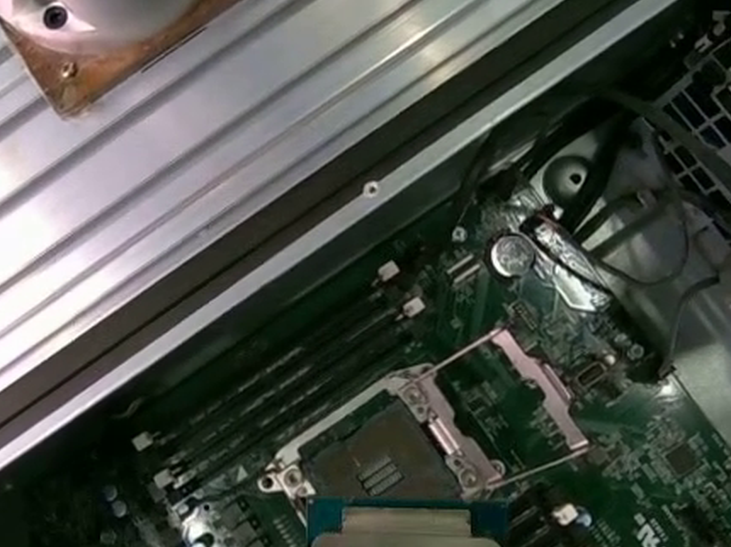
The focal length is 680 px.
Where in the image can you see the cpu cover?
(532, 401)

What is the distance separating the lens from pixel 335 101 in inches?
14.77

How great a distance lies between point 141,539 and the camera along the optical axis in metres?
0.323

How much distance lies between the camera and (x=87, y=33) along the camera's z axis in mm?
347

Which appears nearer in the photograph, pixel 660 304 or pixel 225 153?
pixel 660 304

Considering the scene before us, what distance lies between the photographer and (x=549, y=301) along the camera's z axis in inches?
13.16

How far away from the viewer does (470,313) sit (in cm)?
33.4

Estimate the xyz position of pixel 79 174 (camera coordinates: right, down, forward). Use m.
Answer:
(-0.161, -0.056, 0.369)

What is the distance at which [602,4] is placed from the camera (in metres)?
0.195

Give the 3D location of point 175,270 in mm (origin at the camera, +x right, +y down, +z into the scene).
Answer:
(-53, -1, 188)

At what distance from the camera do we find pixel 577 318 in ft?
1.094

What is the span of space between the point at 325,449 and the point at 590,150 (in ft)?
0.672

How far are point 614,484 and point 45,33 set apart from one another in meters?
0.365

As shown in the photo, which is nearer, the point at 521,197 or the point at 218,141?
the point at 521,197

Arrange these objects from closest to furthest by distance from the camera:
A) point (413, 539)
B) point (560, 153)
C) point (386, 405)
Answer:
1. point (413, 539)
2. point (386, 405)
3. point (560, 153)

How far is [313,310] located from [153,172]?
124 mm

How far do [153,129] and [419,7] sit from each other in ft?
0.537

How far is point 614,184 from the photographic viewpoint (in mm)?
358
